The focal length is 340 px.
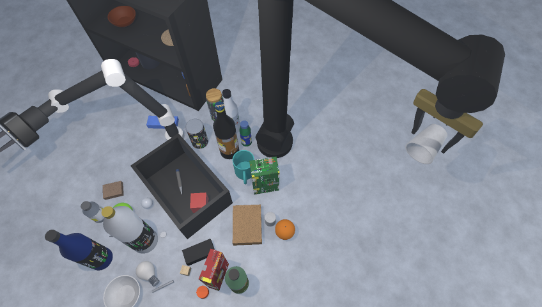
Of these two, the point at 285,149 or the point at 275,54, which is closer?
the point at 275,54

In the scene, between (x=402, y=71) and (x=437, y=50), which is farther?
(x=402, y=71)

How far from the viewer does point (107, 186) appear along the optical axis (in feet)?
4.145

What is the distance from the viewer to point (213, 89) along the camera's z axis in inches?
51.64

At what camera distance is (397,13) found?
2.187 feet

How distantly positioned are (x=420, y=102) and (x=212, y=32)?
798mm

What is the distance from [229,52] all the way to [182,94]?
31.8 cm

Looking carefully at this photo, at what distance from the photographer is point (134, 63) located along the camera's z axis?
5.025ft

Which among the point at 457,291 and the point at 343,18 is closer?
the point at 343,18

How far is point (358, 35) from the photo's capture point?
1651 mm

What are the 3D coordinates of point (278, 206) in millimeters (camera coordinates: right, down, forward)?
(27, 191, 1247)

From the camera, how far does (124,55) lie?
157.2 cm

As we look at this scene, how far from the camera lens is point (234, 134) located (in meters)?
1.219

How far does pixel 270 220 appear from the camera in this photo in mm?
1174

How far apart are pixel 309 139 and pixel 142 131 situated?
0.677m

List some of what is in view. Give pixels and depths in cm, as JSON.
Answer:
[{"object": "bowl", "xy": [121, 292], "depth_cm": 110.7}, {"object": "block", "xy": [197, 252], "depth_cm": 113.8}, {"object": "can", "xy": [197, 133], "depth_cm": 126.1}, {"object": "bottle", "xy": [225, 132], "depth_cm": 117.0}]

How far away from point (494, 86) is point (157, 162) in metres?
1.054

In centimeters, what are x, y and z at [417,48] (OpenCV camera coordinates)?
(28.8, -20.5, 67.6)
